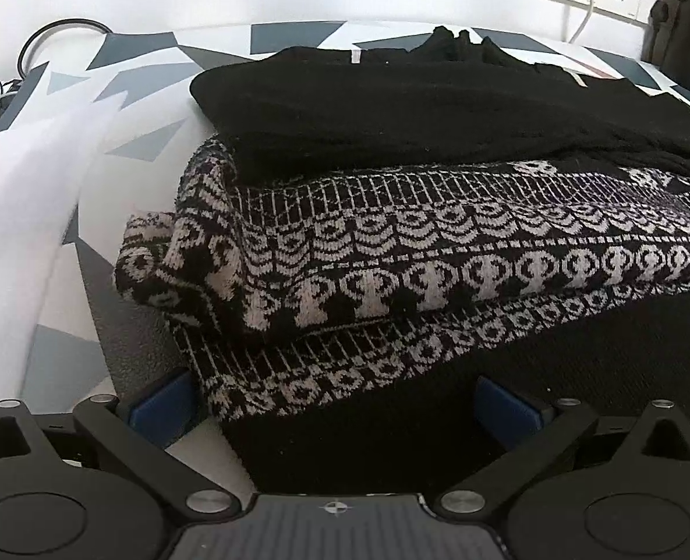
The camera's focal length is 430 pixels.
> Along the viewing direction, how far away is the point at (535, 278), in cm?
15.9 centimetres or so.
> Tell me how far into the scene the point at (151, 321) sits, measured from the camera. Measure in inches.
The camera is 6.7 inches from the point at (151, 321).
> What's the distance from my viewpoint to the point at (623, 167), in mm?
Somewhere near 231 millimetres.
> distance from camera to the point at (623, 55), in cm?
That's 50.9 centimetres.
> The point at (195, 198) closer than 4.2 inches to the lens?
nope
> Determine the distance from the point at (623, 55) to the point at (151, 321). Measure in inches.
roughly 28.5 inches
